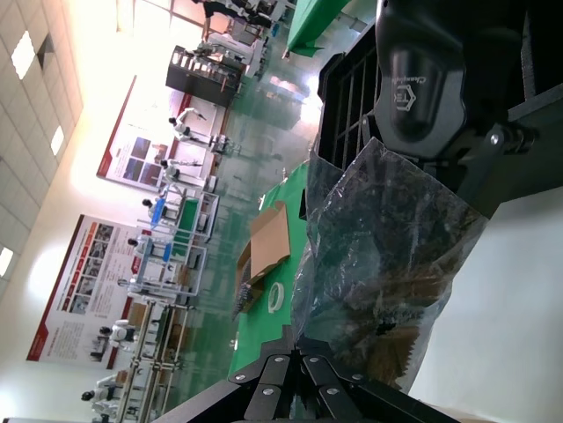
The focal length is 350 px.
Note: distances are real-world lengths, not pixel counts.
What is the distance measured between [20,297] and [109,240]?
1.794 metres

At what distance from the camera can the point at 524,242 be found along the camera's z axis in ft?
1.301

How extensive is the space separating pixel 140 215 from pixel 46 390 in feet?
11.775

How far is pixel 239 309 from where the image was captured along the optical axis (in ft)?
4.248

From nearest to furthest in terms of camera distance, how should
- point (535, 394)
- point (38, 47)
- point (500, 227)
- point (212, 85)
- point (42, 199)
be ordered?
point (535, 394) → point (500, 227) → point (38, 47) → point (42, 199) → point (212, 85)

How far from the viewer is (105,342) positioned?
6.701 m

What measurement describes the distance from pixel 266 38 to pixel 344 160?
674.2 cm

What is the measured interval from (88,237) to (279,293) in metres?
7.043

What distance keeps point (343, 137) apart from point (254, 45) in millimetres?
6294

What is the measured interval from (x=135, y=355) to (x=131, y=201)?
10.473 feet

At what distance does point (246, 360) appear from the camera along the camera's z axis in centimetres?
117.2

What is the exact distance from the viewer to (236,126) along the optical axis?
747.1 centimetres

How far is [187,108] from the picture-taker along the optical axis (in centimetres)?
754.2

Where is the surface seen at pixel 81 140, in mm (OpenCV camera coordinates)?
(-4195, -1468, 7261)

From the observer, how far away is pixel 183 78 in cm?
763.5

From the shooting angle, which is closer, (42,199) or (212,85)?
(42,199)

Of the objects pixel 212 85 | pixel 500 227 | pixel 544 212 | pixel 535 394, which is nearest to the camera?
pixel 535 394

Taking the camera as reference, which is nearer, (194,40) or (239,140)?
(239,140)

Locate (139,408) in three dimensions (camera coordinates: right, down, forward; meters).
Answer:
(-2.425, 3.440, 5.928)

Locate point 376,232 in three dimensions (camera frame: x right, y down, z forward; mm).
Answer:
(56, 13, 196)

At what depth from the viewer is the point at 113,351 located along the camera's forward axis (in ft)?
22.059

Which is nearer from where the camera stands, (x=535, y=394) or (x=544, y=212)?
(x=535, y=394)

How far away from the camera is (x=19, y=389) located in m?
6.031
